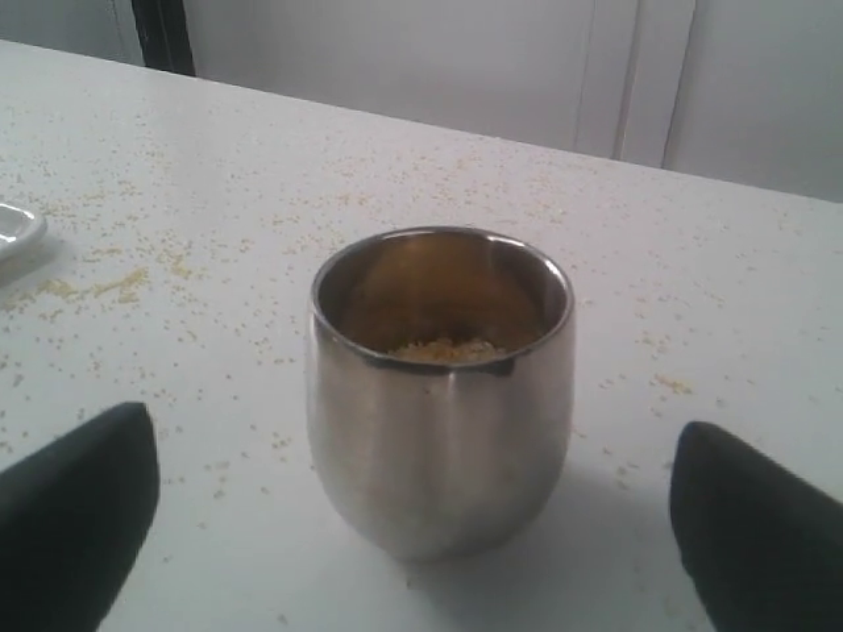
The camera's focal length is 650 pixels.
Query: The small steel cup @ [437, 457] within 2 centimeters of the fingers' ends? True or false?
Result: False
